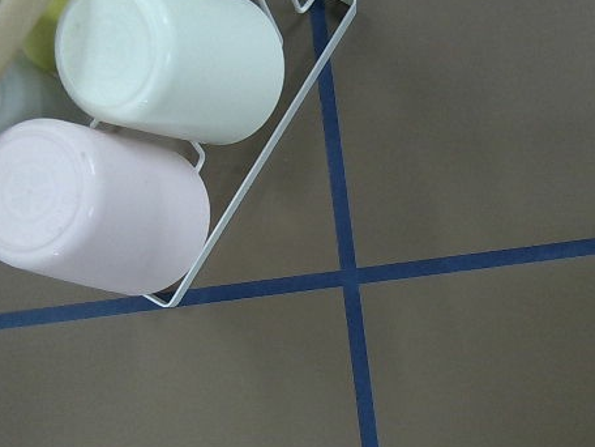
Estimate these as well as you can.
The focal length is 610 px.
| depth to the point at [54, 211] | 0.229 m |
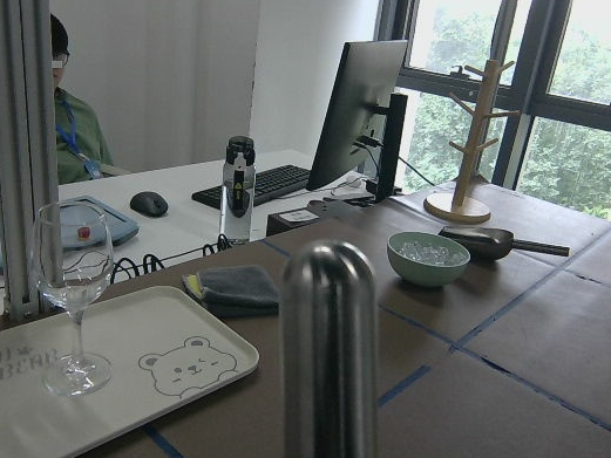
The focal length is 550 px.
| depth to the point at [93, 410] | 0.553 m |
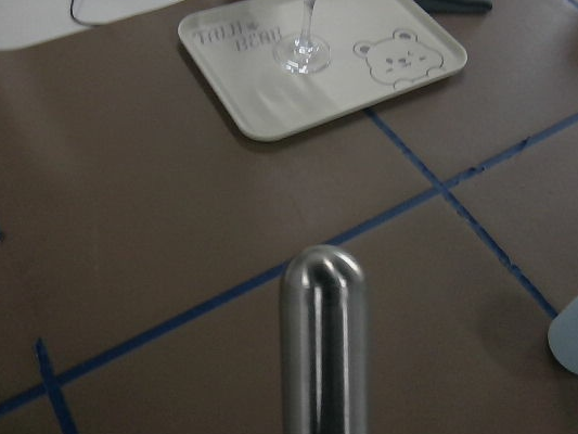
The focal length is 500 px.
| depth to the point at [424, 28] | 0.652 m |
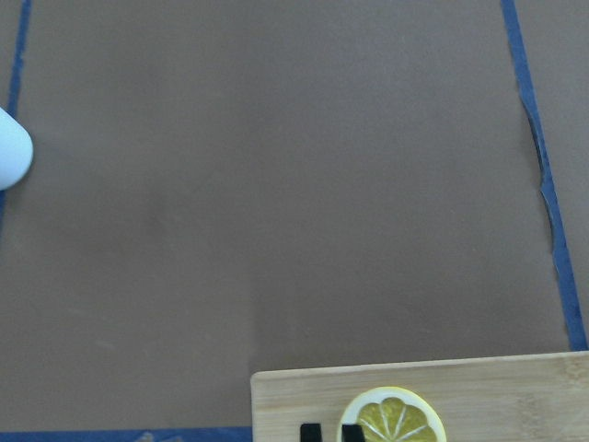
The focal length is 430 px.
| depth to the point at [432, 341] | 0.267 m |
